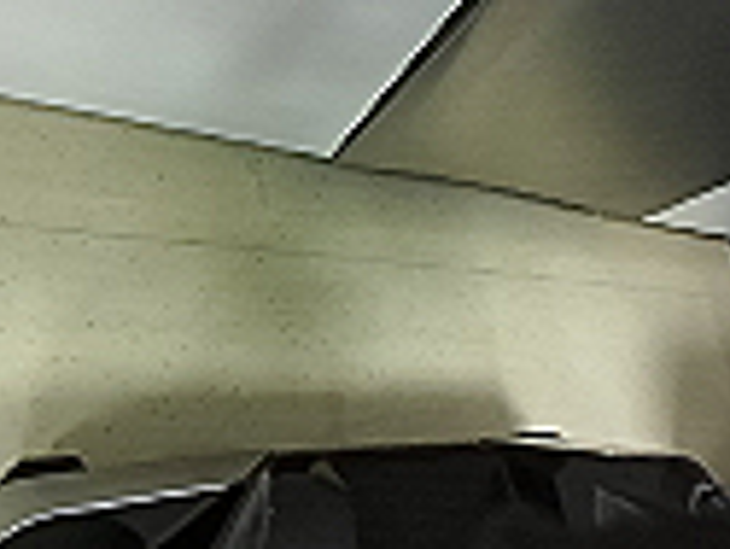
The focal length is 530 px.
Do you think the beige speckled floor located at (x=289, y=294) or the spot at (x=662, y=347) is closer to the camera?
The beige speckled floor located at (x=289, y=294), it seems.

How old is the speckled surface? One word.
Unknown

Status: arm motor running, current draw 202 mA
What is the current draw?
202 mA

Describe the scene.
A blurry, tilted view shows a pale beige surface with small dark specks and a thin line running across it. Flat light grey and darker grey-brown areas meet it at the top, and black parts fill the bottom edge. Soft shadows fall across the pale surface.

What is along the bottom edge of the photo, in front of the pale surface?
Dark, black parts

